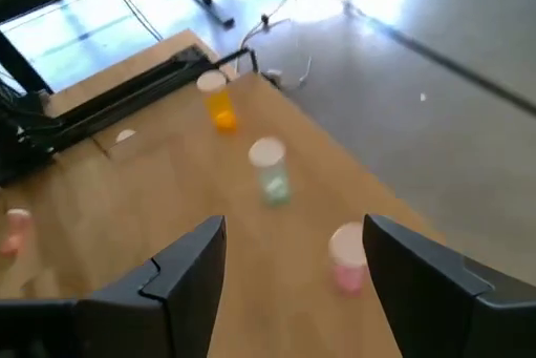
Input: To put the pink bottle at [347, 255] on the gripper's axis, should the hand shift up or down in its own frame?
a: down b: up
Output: a
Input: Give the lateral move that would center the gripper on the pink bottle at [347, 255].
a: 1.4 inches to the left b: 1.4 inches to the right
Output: b
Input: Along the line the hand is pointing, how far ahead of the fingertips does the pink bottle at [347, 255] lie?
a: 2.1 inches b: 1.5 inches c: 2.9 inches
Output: c
